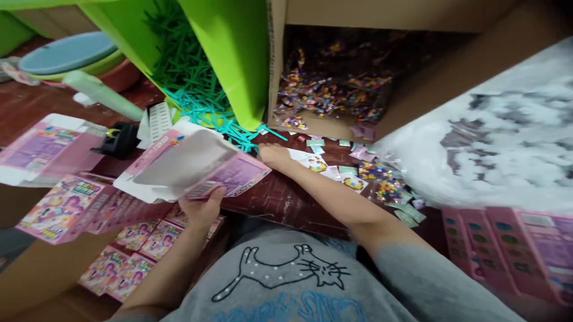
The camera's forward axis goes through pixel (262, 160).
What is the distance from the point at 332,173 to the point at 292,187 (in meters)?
0.13

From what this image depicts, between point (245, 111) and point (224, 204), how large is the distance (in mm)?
372

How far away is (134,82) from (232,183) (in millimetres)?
749

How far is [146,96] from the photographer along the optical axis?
0.59 meters

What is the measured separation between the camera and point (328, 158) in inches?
17.46

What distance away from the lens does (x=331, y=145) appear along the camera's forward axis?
45.9 centimetres

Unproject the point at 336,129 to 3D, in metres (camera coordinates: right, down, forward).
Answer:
(0.242, -0.134, 0.469)

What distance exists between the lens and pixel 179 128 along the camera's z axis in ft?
1.38

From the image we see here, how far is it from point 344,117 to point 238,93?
14.11 inches

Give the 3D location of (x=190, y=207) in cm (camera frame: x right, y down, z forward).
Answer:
(-13.2, 11.5, 25.9)

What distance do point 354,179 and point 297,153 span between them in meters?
0.19

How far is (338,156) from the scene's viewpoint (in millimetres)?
445

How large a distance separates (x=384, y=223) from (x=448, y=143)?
0.52 meters

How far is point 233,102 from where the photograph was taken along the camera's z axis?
0.37 metres

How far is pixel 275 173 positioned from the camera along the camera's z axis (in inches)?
16.74

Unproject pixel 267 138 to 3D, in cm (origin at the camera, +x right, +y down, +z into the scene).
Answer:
(1.7, -9.7, 48.1)

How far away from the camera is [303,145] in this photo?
46.2 centimetres

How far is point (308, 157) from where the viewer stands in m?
0.44
